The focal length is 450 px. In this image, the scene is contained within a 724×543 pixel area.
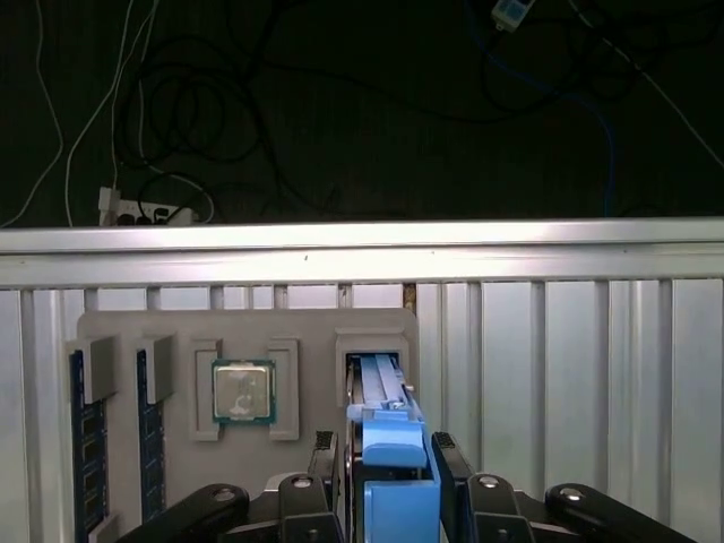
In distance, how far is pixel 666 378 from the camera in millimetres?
278

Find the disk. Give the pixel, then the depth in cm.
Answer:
(395,427), 12.8 cm

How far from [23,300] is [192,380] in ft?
0.406

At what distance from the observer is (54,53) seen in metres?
1.118

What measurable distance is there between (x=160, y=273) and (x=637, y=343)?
302 mm

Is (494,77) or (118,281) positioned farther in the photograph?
(494,77)

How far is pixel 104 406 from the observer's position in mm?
269

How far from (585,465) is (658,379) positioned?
7.1 centimetres

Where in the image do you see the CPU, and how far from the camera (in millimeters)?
[243,393], 258 millimeters

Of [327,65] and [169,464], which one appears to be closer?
[169,464]

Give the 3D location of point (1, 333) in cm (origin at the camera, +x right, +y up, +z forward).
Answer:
(-22.7, -3.5, 27.8)

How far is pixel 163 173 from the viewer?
1114mm

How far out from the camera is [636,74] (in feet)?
3.616

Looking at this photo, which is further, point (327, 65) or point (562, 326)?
point (327, 65)

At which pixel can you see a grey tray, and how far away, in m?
[306, 328], 0.270 m

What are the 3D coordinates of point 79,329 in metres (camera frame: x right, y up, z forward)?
(-0.172, -0.032, 0.270)

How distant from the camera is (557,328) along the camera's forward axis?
0.278 m

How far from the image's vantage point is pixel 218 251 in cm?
27.8

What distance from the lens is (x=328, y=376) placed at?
10.60 inches

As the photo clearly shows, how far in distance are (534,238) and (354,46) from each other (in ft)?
3.269
